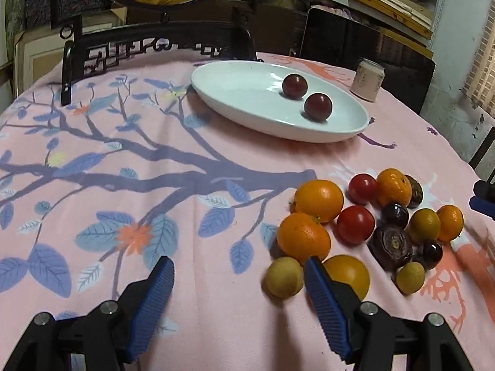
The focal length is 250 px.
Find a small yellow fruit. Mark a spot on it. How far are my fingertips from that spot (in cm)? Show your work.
Where the fingertips would meet: pixel (237, 260), depth ≈ 13.1 cm
Small yellow fruit: pixel (283, 277), depth ≈ 13.7 cm
Forward = object depth − fingertip depth = 13.7 − 13.1 = 0.6 cm
Right of the fingertips ≈ 2.7 cm
Down from the fingertips ≈ 1.3 cm
Distance = √(forward² + right² + down²) = √(0.6² + 2.7² + 1.3²) = 3.1 cm
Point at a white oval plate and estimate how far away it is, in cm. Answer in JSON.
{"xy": [238, 94], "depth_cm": 34.3}
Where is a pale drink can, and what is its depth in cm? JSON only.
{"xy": [367, 80], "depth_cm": 44.6}
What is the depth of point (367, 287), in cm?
13.2
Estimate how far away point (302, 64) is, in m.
0.583
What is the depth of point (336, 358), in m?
0.118
